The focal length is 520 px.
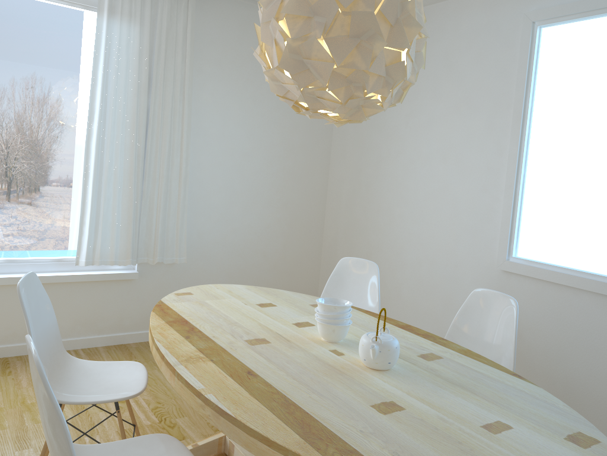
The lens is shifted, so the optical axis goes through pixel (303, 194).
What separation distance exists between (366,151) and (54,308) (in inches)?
104

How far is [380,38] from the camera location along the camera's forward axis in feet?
5.43

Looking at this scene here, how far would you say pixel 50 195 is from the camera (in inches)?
143

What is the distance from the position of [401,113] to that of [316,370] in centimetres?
270

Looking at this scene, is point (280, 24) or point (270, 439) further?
point (280, 24)

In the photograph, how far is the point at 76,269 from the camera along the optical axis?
373 centimetres

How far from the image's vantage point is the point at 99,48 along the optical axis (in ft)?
11.8

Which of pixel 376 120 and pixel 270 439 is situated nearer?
pixel 270 439

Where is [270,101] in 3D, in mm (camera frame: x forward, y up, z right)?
(4418, 787, -277)

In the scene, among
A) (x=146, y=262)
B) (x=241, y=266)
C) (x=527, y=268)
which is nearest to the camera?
(x=527, y=268)

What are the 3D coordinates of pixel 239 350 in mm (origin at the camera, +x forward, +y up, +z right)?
(1930, -572, -234)

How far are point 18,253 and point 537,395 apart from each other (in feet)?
10.7

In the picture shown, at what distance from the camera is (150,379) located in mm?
3331

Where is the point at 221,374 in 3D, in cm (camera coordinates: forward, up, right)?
(170, -58, -27)

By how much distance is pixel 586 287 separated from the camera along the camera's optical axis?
281cm

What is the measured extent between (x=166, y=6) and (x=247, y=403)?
3117 millimetres

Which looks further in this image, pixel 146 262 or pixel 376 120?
pixel 376 120

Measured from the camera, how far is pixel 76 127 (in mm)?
3679

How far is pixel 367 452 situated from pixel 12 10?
11.3 feet

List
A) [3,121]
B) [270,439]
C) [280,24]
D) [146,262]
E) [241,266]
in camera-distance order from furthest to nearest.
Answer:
[241,266] > [146,262] > [3,121] > [280,24] > [270,439]

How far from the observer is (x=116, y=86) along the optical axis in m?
3.63

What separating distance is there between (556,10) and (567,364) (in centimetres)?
201

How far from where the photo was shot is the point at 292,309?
256cm
